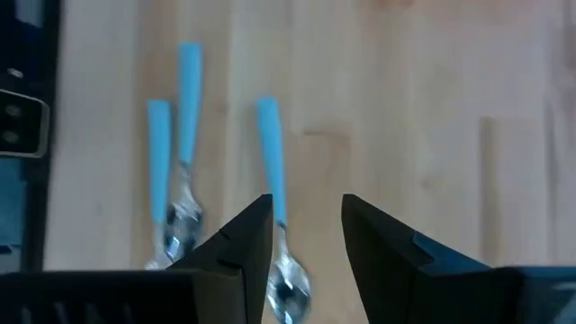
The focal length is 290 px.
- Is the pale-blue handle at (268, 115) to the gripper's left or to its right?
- Left
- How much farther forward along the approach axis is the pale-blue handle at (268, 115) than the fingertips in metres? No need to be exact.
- 0.11 m
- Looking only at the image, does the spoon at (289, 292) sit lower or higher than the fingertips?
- Lower
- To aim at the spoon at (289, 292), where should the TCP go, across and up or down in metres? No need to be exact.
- Left 0.01 m, down 0.10 m
